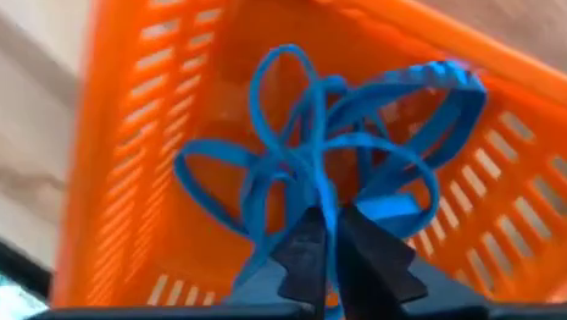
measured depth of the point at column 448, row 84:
105 mm.
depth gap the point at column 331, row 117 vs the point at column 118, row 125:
28 mm.
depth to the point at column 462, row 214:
124 mm.
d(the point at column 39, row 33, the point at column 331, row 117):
99 mm.
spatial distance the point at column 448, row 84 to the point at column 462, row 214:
44 mm.
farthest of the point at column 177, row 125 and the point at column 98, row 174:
The point at column 177, row 125.
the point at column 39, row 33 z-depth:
130 mm.
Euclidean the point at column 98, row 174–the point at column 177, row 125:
39 mm.
